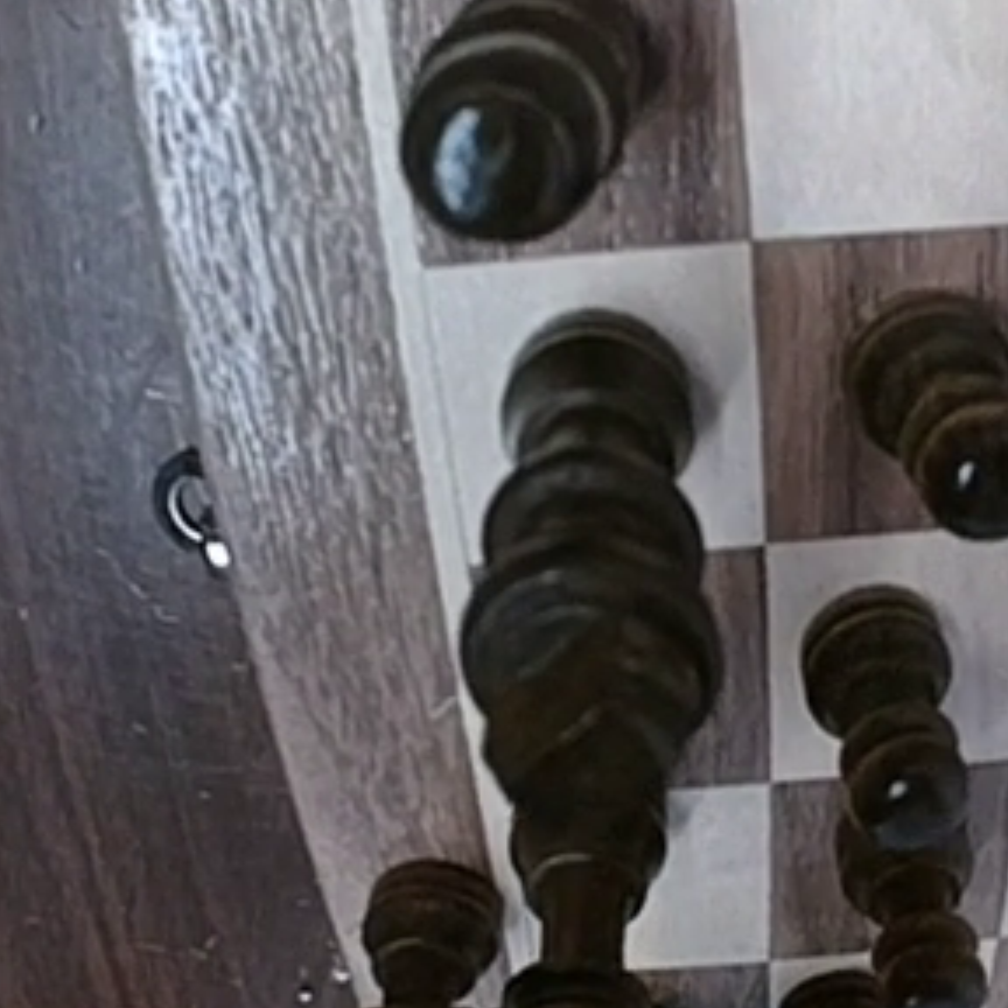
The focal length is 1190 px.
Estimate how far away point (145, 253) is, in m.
0.133
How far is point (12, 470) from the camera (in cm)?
14.6
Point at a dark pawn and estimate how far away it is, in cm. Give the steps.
Location: (526, 96)
Edges: (423, 57), (617, 154)
Size in pixels = √((617 − 423)² + (154 − 57)²) = 217 px
Real size ≈ 1.2 cm
Depth = focal length × real size / size in pixels = 1190 × 1.2 / 217 = 6.6 cm
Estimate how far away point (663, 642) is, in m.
0.065
